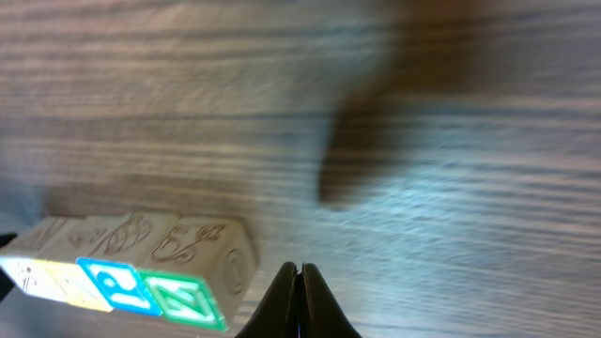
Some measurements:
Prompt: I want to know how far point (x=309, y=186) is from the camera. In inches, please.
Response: 4.1 inches.

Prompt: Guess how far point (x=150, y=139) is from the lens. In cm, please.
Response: 11.3 centimeters.

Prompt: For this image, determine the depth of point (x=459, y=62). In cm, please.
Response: 7.2 centimeters.

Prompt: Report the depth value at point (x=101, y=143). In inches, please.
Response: 4.8 inches.

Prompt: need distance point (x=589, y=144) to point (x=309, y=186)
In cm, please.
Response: 7.5 centimeters.

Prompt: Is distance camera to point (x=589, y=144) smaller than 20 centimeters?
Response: Yes.

